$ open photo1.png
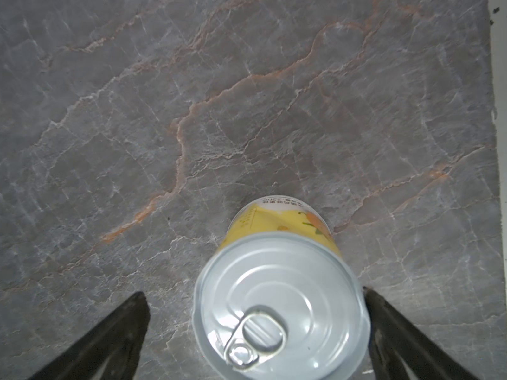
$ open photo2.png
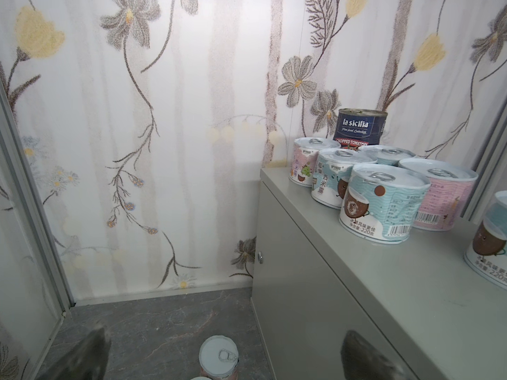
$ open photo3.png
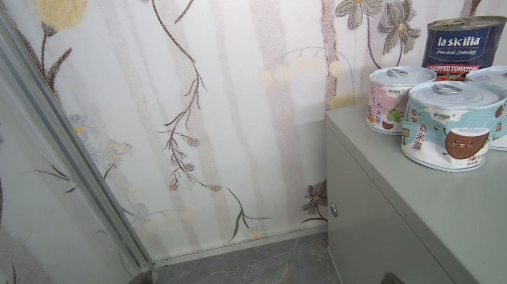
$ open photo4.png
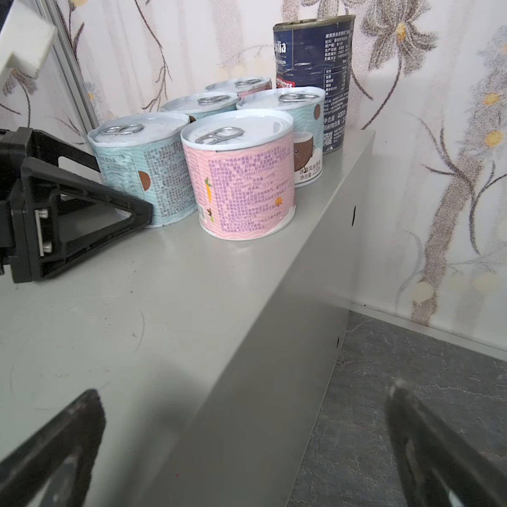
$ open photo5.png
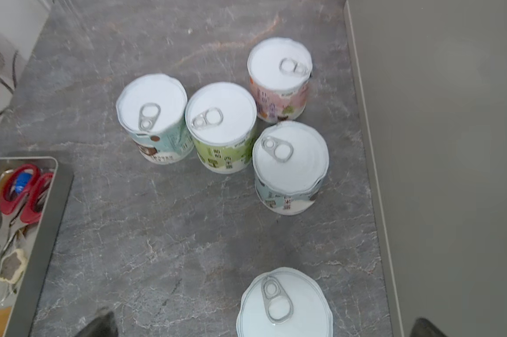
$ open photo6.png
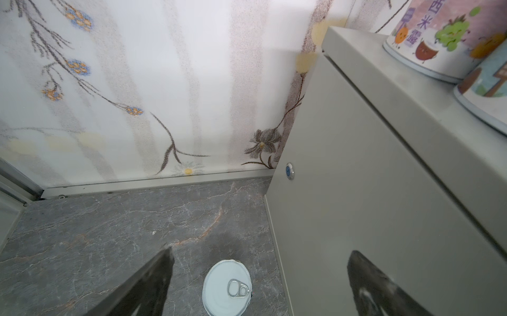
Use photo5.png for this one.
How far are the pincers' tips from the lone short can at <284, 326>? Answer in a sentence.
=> The lone short can at <284, 326> sits 6 inches from the gripper's fingertips.
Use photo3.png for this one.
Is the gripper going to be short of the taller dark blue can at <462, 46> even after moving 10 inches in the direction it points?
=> no
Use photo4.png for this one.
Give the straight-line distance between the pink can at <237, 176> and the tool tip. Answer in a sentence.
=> Measured from the fingertips, the pink can at <237, 176> is 5 inches away.
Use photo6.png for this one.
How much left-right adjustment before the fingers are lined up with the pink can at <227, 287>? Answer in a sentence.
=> The left/right displacement of the pink can at <227, 287> relative to the tool tip is 2 inches to the left.
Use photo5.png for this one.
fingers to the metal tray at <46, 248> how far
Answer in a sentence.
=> The metal tray at <46, 248> is located 12 inches from the end effector's fingertips.
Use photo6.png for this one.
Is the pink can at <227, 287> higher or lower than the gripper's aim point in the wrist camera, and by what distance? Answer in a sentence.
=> According to the wrist camera, the pink can at <227, 287> sits relative to the claw's center line at 8 inches down.
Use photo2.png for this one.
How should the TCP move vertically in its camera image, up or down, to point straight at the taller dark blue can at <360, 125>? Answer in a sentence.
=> In the camera picture, the jaws need to travel toward the taller dark blue can at <360, 125> by going up.
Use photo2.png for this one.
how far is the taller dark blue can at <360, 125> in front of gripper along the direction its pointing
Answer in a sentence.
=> For the fingertips to be even with the taller dark blue can at <360, 125>, the arm must advance 13 inches.
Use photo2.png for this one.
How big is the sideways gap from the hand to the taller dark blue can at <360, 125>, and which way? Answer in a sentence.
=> Centering the tool tip on the taller dark blue can at <360, 125> calls for a sideways translation of 9 inches to the right.
